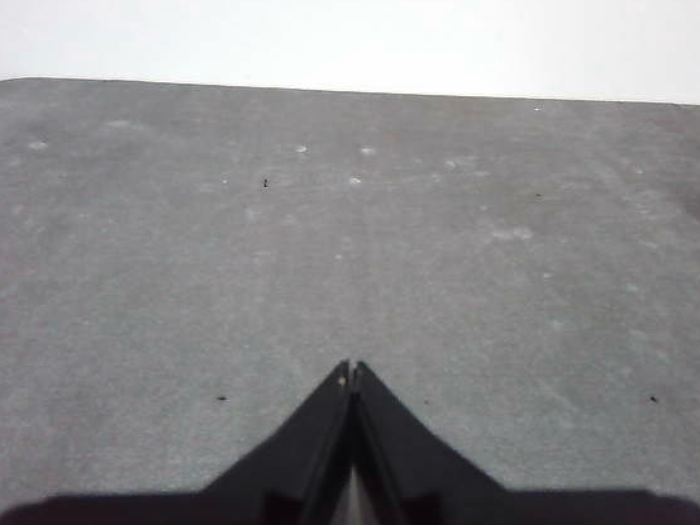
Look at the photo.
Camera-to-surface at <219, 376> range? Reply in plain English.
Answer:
Around 292 mm.
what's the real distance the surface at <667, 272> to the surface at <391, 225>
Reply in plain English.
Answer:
Roughly 194 mm.
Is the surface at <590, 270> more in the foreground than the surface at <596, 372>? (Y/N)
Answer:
N
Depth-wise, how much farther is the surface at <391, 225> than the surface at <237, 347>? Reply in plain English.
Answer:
Close to 121 mm.
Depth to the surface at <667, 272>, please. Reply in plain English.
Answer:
It's 399 mm away.
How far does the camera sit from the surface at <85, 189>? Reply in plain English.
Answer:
About 453 mm.
